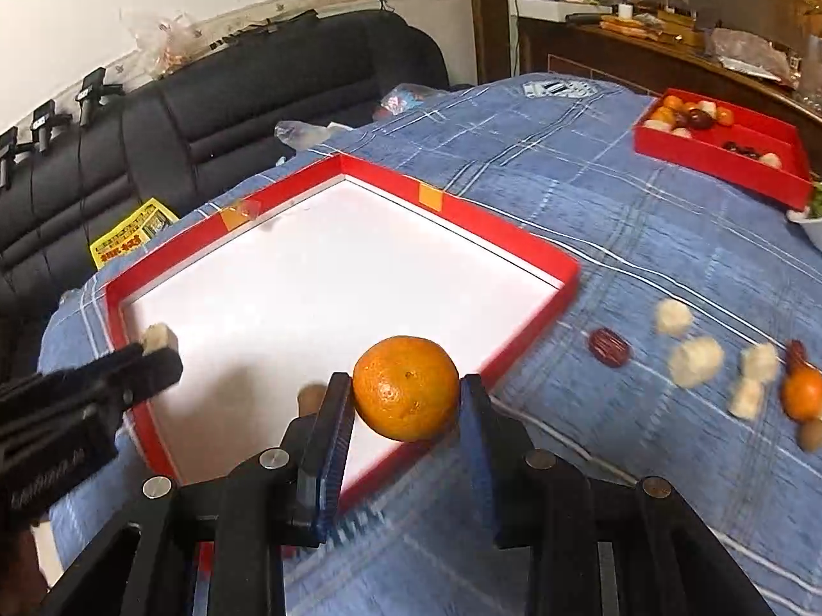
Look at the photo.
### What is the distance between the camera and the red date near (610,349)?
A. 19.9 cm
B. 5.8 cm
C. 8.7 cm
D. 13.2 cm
A

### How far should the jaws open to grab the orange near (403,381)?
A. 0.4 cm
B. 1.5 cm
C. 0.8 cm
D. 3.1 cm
D

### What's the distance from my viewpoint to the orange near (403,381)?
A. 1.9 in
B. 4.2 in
B

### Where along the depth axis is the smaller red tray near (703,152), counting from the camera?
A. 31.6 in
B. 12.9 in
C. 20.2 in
B

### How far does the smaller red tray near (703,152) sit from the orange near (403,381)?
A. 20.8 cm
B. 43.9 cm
B

